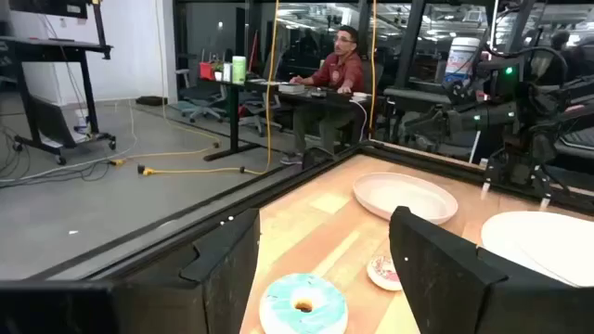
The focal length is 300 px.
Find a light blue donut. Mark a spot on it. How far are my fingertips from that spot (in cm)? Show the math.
Where the fingertips would meet: pixel (327, 223), depth ≈ 11.0 cm
Light blue donut: pixel (291, 282), depth ≈ 30.6 cm
Forward = object depth − fingertip depth = 30.6 − 11.0 = 19.6 cm
Right of the fingertips ≈ -1.8 cm
Down from the fingertips ≈ 9.5 cm
Total distance = √(forward² + right² + down²) = √(19.6² + (-1.8)² + 9.5²) = 21.9 cm
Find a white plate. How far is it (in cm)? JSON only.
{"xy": [386, 190], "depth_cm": 59.8}
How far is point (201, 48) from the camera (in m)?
3.910
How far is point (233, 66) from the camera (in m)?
2.338
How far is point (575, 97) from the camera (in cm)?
57.9
